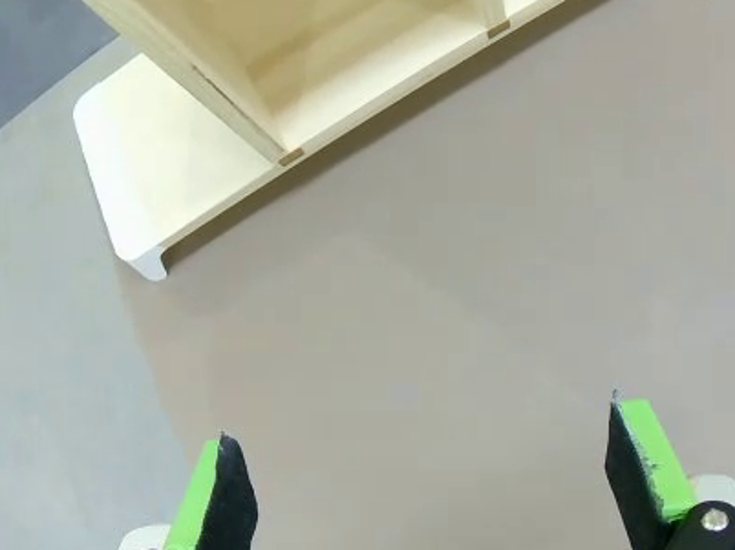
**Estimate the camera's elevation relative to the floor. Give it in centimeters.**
Approx. 51.5 centimeters

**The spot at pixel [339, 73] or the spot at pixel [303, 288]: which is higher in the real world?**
The spot at pixel [339, 73]

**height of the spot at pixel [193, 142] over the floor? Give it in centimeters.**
Approx. 5.6 centimeters

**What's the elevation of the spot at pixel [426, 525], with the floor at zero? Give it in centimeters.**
Approx. 0.0 centimeters

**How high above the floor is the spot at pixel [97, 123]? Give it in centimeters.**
Approx. 6.0 centimeters

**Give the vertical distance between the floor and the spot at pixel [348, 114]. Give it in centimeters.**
Approx. 7.2 centimeters

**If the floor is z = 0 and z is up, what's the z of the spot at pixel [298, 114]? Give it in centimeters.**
Approx. 7.3 centimeters

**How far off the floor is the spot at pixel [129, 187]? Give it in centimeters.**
Approx. 5.9 centimeters

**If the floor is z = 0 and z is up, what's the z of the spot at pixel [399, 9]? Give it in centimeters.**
Approx. 7.2 centimeters

